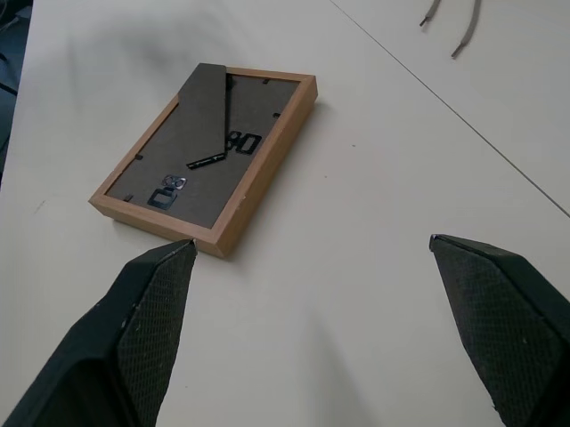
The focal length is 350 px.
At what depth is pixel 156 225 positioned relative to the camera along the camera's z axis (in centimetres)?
22.8

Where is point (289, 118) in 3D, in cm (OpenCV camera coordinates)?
(0.6, -6.8, 25.3)

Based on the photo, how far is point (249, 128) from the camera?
258 mm

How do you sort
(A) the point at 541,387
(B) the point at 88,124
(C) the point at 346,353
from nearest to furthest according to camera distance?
1. (A) the point at 541,387
2. (C) the point at 346,353
3. (B) the point at 88,124

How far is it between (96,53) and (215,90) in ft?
0.763

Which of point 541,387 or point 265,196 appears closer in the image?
point 541,387

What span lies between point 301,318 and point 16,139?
348 millimetres

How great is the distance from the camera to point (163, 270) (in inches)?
3.02

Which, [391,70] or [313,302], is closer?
[313,302]

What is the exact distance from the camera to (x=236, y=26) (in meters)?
0.383

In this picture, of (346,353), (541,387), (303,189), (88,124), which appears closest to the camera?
(541,387)

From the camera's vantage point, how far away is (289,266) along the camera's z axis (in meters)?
0.216

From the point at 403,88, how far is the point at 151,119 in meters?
0.222

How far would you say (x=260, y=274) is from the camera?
0.716ft

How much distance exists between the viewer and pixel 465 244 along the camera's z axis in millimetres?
89

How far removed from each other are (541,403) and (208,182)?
207 mm

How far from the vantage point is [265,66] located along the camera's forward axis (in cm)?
33.3

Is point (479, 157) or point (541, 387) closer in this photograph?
point (541, 387)

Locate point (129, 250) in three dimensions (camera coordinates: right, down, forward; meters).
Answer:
(-0.108, 0.027, 0.250)

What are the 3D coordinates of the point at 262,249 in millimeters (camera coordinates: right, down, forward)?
(-12, 24, 228)

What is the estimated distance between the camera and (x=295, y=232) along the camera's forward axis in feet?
0.752

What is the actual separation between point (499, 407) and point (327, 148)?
0.211 m
